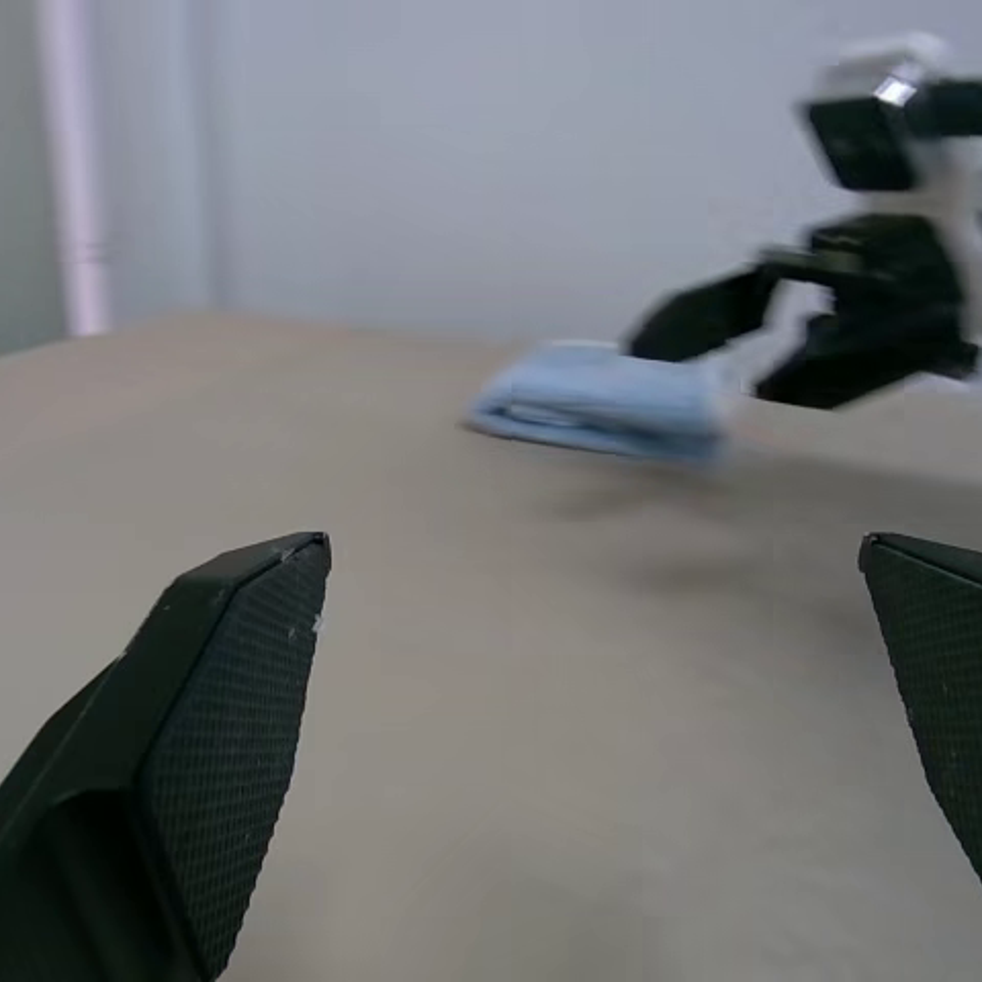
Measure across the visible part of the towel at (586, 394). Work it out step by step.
True span ≈ 13.7 cm
Opposite edges: (491, 381), (724, 415)
Span in pixels = sqrt((724 - 491)^2 + (415 - 381)^2) = 235 px
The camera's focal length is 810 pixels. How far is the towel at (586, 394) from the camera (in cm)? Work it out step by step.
Distance from the camera = focal length * true span / span in pixels = 810 * 13.7 / 235 = 47.2 cm
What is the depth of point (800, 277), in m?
0.32
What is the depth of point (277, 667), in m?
0.08
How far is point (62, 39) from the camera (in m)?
0.73
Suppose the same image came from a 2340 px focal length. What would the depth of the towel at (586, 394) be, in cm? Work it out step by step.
Distance from the camera = focal length * true span / span in pixels = 2340 * 13.7 / 235 = 136.4 cm
